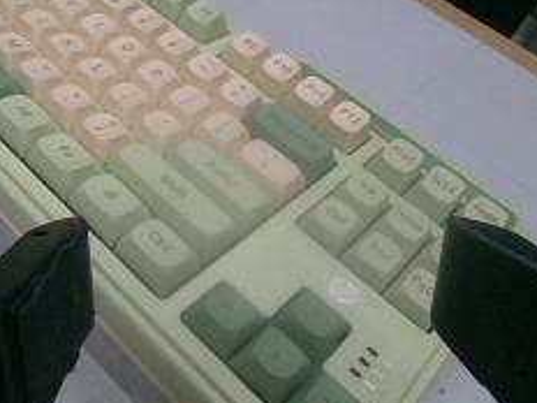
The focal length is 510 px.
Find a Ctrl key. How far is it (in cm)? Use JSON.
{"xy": [153, 251], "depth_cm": 15.1}
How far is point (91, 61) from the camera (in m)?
0.199
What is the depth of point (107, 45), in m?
0.209
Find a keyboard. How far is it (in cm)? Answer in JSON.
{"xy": [116, 112], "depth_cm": 19.0}
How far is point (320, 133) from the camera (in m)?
0.210
